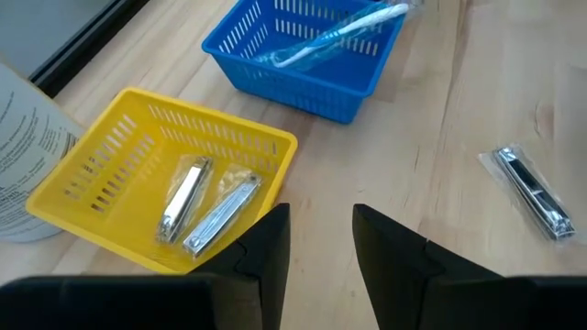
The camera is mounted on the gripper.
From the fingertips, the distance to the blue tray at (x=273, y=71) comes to 7 in.
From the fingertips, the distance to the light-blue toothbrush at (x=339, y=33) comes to 9 in.
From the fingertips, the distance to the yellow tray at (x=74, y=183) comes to 8 in.
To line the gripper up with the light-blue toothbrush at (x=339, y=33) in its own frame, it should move 1 in to the right and 3 in up.
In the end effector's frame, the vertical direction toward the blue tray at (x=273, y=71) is up.
